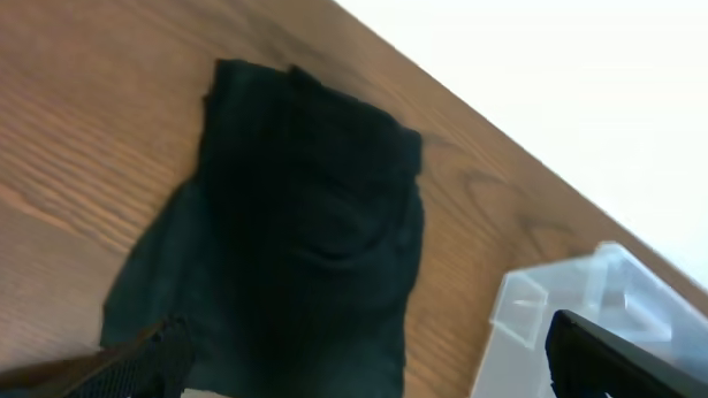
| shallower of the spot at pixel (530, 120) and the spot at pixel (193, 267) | The spot at pixel (193, 267) |
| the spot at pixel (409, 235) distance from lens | 36.9cm |
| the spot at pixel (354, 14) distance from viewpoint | 45.0cm |
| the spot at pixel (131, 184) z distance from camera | 31.7cm |
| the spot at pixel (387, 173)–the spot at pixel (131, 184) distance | 23.3cm |
